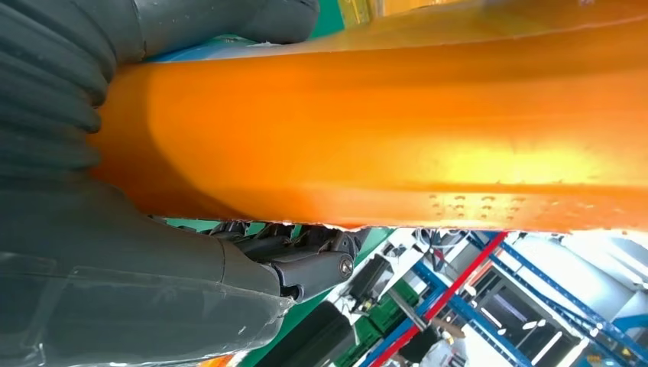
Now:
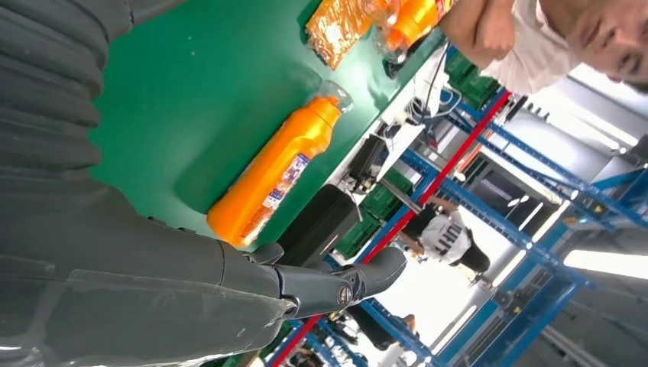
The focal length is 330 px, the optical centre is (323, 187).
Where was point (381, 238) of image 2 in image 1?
[380, 353]
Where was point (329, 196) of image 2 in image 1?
[324, 317]
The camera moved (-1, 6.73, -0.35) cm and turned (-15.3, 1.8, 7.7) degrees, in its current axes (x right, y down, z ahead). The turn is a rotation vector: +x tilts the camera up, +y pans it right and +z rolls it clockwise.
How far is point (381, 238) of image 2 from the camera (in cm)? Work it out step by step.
In image 1: (380, 353)
Lens distortion: small
With the camera's turn undone = (380, 353) rotated by (15.3, -1.8, -7.7) degrees = (379, 246)
Disparity in y = 246 - 238 = 8 px, too small to triangulate
Depth by eye ≈ 277.0 cm
